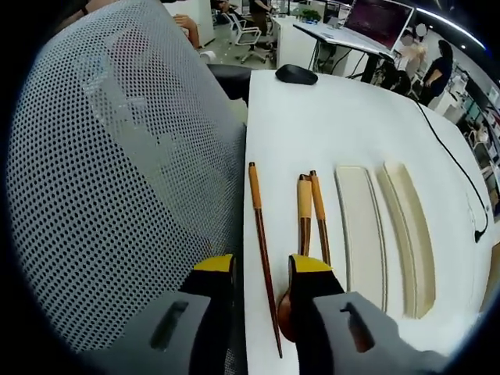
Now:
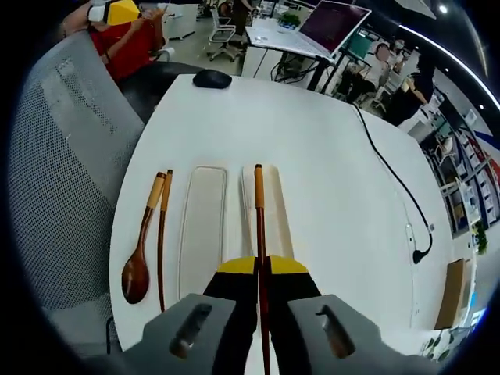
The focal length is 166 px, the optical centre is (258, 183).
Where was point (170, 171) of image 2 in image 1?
[313, 172]
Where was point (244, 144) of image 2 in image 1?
[364, 141]
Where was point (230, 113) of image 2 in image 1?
[336, 110]
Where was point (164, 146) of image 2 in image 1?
[288, 144]
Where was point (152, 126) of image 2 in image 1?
[258, 122]
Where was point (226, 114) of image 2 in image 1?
[334, 111]
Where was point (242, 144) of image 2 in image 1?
[363, 141]
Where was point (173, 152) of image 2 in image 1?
[304, 151]
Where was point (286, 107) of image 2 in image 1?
[373, 104]
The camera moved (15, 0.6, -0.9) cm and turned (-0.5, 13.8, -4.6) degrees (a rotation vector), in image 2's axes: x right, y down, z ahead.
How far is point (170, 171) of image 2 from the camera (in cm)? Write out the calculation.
Match in image 1: (313, 172)
Lens distortion: too large to triangulate
Estimated depth ≈ 21.9 cm
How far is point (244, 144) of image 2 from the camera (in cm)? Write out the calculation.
Match in image 1: (364, 141)
Lens distortion: too large to triangulate
Estimated depth ≈ 27.9 cm
